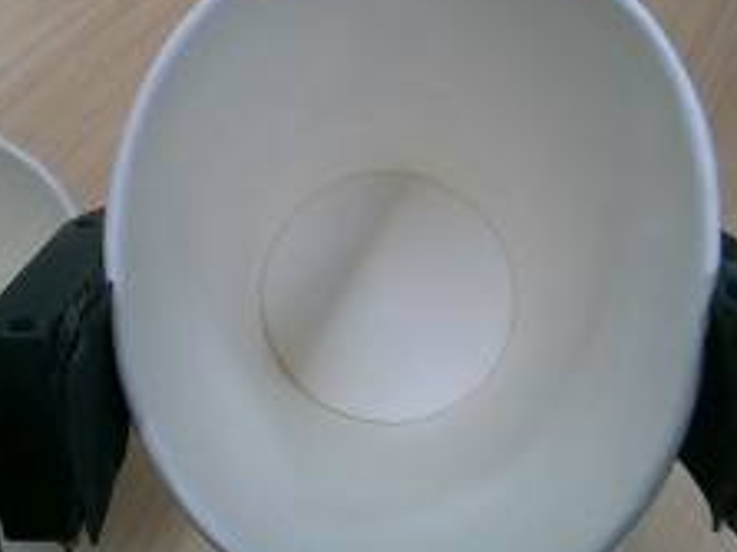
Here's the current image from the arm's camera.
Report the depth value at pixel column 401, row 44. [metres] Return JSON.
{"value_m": 0.103}
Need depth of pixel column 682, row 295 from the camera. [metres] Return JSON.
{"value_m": 0.089}
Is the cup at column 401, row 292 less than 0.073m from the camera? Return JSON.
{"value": false}
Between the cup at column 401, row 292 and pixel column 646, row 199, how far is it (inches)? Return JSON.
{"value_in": 2.2}
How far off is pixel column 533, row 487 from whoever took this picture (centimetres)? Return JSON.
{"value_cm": 9.2}
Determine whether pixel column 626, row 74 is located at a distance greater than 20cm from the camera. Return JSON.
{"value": false}
